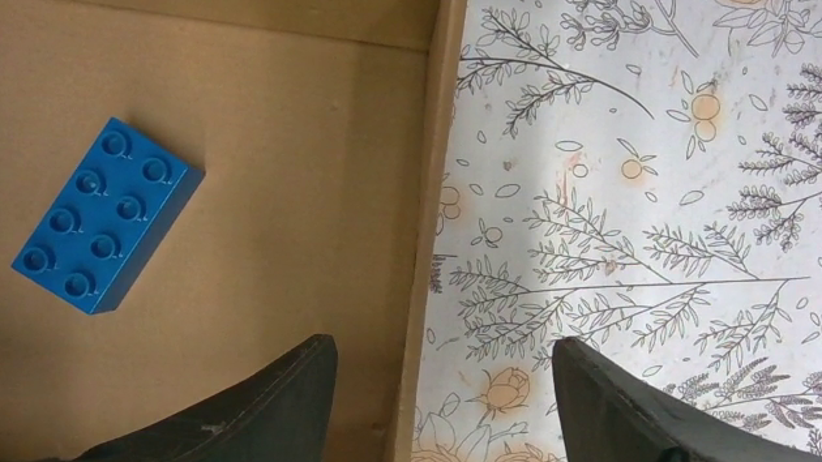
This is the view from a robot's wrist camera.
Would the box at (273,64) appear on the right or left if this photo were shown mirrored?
Right
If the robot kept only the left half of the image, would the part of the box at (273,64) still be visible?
Yes
